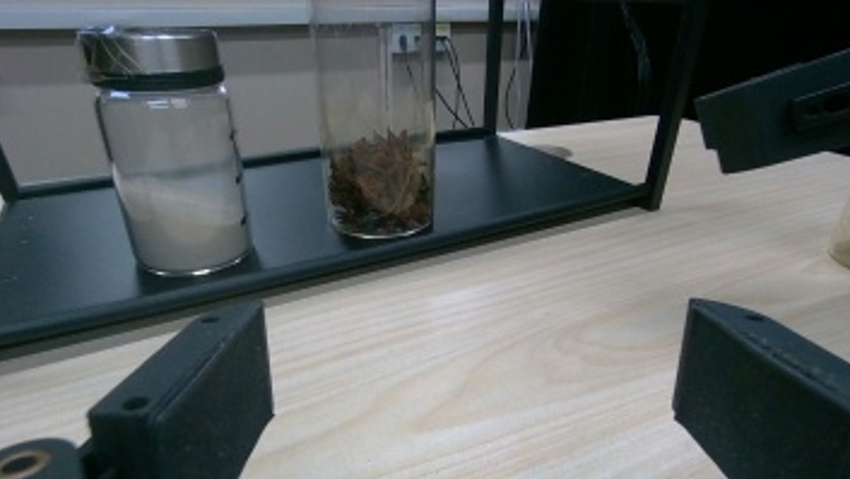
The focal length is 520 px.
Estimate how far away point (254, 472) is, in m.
0.16
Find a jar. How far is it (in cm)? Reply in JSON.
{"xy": [155, 73], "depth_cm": 21.2}
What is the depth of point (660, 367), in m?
0.21
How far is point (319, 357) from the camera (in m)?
0.21
